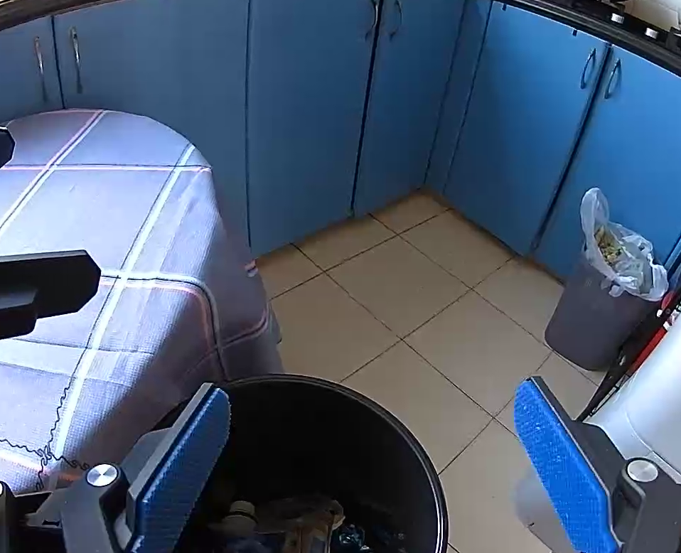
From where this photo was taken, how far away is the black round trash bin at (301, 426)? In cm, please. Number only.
37.0
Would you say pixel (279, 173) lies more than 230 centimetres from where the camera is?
no
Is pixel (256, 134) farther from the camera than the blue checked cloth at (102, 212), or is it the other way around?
pixel (256, 134)
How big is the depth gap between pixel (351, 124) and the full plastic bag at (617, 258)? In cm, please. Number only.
20.7
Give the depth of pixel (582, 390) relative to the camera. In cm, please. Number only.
97.6
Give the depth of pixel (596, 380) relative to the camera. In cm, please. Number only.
99.7
